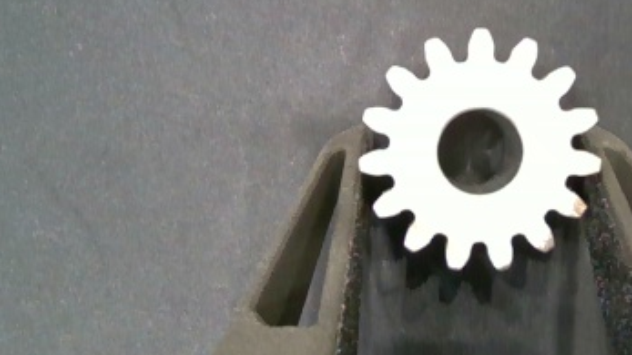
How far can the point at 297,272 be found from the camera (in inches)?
3.53

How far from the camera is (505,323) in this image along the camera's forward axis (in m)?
0.123

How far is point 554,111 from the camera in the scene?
9.8 centimetres

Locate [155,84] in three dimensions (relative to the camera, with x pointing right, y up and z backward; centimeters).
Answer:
(-3.4, 2.0, -13.4)

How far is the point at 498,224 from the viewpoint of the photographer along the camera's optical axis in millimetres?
98

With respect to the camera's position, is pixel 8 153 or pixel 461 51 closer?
pixel 461 51

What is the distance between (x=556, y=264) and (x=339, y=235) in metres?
0.057

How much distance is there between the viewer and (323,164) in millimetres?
106

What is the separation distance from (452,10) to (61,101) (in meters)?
0.087

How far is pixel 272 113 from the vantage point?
0.425ft

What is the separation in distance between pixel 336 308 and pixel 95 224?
7.9cm

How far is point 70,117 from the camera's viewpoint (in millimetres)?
138

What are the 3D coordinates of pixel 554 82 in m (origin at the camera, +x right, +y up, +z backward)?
(0.042, 0.017, -0.099)

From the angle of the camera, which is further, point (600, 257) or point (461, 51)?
point (461, 51)

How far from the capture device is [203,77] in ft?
0.433

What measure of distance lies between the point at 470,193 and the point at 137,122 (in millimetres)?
75

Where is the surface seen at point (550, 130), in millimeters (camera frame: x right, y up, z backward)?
(41, 8, -98)

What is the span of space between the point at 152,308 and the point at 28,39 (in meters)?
0.064

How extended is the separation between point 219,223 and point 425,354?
0.174 feet

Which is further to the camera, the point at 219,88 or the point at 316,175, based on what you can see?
the point at 219,88

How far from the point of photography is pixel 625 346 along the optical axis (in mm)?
83

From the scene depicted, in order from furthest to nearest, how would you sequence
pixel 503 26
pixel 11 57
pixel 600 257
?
pixel 11 57
pixel 503 26
pixel 600 257

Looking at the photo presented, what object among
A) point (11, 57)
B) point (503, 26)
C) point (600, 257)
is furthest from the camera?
point (11, 57)
